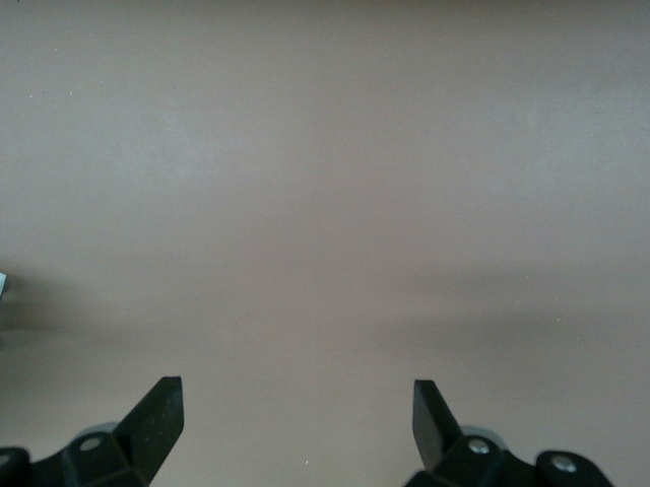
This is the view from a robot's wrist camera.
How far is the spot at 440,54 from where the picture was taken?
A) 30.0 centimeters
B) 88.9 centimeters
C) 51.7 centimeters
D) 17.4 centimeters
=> C) 51.7 centimeters
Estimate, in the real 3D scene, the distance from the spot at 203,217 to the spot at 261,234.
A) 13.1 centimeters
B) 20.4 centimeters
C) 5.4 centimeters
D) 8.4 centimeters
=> D) 8.4 centimeters
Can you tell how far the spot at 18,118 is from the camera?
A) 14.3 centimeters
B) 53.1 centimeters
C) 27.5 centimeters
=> B) 53.1 centimeters
